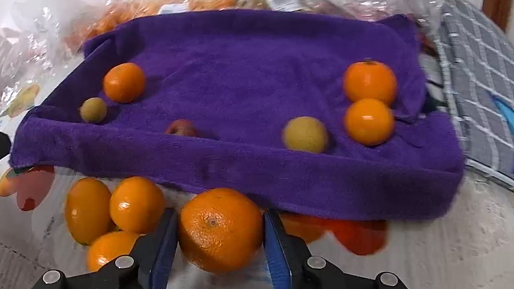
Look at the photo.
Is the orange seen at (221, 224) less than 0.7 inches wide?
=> no
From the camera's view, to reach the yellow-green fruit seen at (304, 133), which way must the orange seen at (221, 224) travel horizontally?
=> right
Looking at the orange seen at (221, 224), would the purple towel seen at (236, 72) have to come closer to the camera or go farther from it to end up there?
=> closer
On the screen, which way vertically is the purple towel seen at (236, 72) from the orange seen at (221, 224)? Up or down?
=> up
